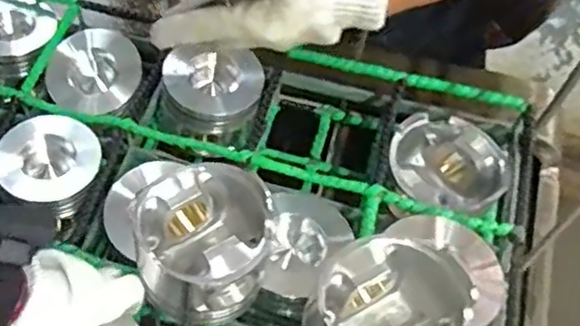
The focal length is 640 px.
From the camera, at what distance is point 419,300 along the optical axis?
1.814ft

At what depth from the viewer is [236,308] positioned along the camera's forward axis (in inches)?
21.21

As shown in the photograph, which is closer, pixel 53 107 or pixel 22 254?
pixel 22 254

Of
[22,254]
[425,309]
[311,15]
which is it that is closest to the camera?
[22,254]

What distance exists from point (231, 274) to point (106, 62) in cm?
33.6

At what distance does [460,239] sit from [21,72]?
506 mm

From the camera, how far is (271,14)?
0.488 m

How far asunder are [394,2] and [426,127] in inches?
9.10

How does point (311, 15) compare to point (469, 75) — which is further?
point (469, 75)

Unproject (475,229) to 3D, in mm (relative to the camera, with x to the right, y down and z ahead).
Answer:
(167, 61, 643)

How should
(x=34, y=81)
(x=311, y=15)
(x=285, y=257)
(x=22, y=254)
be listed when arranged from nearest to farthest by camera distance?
(x=22, y=254)
(x=311, y=15)
(x=285, y=257)
(x=34, y=81)

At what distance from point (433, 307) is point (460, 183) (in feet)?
0.682

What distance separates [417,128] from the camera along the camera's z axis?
0.718m

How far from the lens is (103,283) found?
517mm

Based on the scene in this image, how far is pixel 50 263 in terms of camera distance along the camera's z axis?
499mm

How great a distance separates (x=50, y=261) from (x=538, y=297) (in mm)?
500

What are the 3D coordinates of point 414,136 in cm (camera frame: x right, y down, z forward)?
(12.7, -2.8, 72.4)

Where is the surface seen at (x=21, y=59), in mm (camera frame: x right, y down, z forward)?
(-314, -123, 712)

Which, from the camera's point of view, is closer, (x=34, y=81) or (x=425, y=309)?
(x=425, y=309)

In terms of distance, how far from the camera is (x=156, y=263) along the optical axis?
528mm

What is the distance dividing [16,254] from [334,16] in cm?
29.8

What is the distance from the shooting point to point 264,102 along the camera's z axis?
2.320 feet

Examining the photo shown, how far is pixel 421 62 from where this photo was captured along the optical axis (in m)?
0.831
